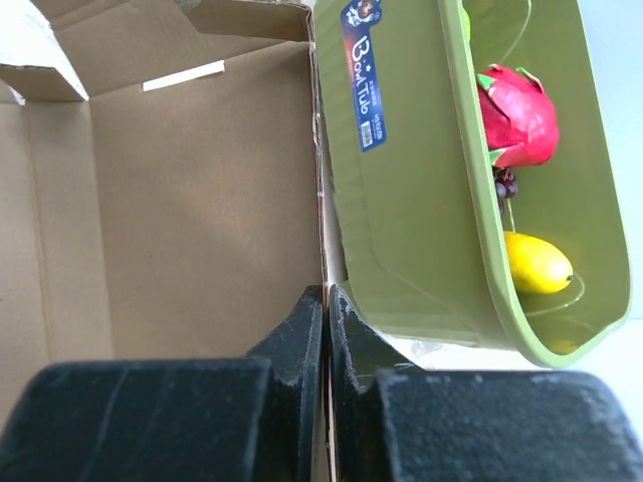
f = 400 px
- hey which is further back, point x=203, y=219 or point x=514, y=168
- Point x=514, y=168 is the farther one.
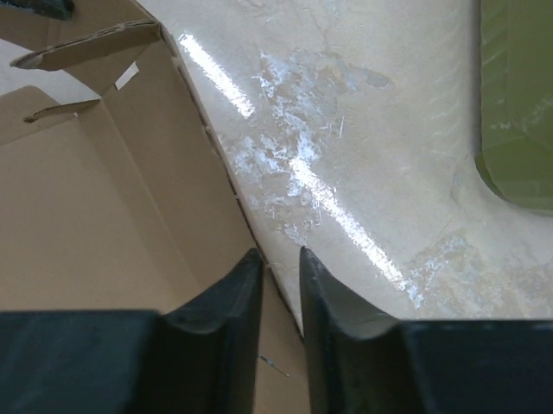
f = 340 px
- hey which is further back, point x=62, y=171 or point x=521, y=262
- Point x=521, y=262 is the farther one.
